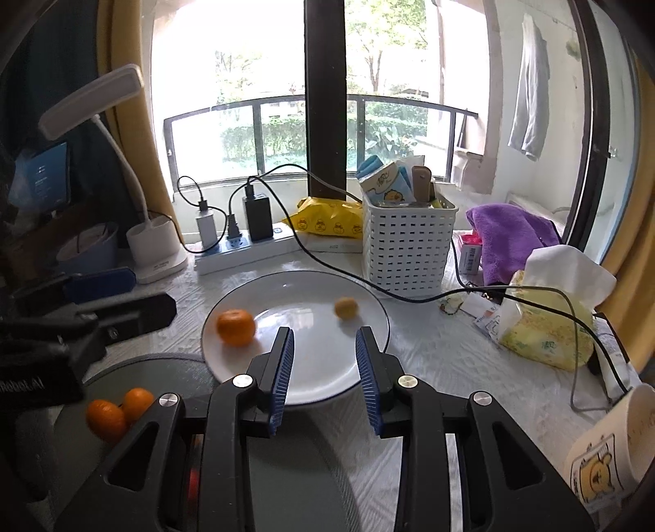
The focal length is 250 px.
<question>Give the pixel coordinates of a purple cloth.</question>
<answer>(508, 241)</answer>
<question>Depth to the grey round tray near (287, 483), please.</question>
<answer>The grey round tray near (287, 483) is at a depth of 126 mm.</answer>
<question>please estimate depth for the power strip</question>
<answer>By my estimate, the power strip is 371 mm from the camera.</answer>
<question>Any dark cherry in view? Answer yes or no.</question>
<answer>no</answer>
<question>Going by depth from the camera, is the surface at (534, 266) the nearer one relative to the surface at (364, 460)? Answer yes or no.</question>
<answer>no</answer>
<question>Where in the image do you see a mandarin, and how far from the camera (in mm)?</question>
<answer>(236, 326), 216 mm</answer>
